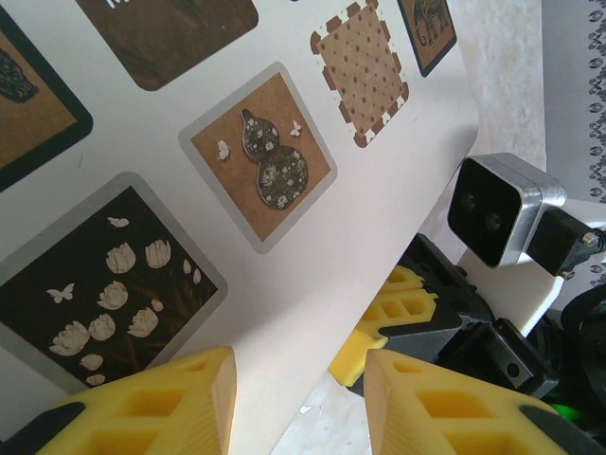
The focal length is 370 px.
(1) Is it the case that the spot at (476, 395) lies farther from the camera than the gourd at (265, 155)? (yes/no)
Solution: No.
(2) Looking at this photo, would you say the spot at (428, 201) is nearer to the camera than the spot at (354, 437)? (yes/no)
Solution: Yes.
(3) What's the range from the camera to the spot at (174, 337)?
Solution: 8.7 cm.
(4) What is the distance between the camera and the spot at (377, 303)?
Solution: 16.7 cm.
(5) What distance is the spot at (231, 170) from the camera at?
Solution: 9.4 cm.
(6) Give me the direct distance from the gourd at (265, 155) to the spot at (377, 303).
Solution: 9.5 cm.
